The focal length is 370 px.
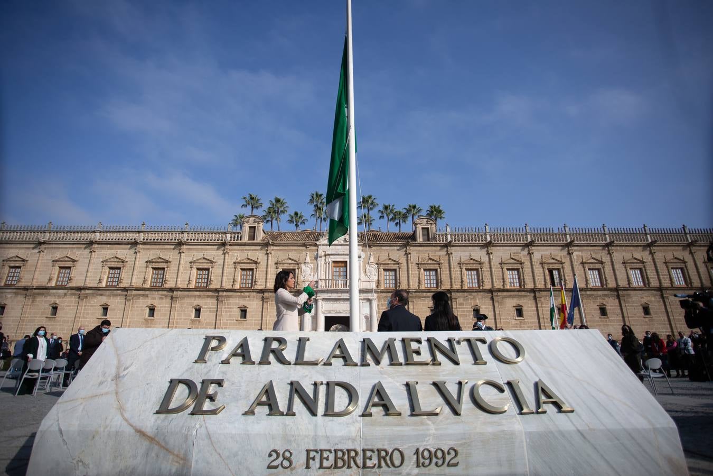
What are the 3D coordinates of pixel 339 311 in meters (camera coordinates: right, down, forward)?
(-1.04, 4.47, 22.55)

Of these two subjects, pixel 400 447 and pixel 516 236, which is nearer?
pixel 400 447

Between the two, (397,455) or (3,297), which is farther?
(3,297)

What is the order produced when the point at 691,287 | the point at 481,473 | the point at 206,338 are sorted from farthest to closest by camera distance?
1. the point at 691,287
2. the point at 206,338
3. the point at 481,473

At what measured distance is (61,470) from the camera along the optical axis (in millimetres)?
2672

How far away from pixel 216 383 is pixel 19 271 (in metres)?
31.7

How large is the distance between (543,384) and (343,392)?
167cm

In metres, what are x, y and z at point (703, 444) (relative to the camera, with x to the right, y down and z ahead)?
(3.21, 1.91, 3.43)

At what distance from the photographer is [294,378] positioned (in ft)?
10.2

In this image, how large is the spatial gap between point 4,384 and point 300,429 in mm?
12581

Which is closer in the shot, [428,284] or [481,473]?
[481,473]

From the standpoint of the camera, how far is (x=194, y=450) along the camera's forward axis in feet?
8.87

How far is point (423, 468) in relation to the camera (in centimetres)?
263

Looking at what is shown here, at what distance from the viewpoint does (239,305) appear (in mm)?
24375

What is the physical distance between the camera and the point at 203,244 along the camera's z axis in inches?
1019

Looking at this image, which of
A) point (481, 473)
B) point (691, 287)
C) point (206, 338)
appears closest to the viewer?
point (481, 473)

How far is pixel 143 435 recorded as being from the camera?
278 cm

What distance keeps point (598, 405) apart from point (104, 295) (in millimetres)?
28841

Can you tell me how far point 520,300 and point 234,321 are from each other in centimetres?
1883

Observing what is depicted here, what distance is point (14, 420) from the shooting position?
4.82 meters

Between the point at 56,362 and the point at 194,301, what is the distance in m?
16.7

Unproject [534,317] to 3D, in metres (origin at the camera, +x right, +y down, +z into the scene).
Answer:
(11.58, 5.16, 24.14)

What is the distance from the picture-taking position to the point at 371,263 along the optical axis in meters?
24.8
